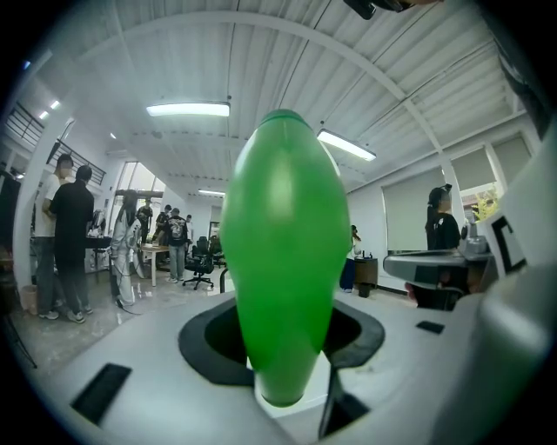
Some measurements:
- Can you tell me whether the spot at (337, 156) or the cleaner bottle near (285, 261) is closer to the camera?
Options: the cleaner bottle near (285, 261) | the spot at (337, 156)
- the cleaner bottle near (285, 261)
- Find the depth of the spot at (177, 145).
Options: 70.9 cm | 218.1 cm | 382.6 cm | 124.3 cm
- 218.1 cm
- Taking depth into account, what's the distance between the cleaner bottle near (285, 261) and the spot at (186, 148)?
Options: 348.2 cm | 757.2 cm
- 348.2 cm
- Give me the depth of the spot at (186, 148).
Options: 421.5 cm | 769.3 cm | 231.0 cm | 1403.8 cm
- 231.0 cm
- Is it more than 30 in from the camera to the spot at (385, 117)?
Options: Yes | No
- Yes
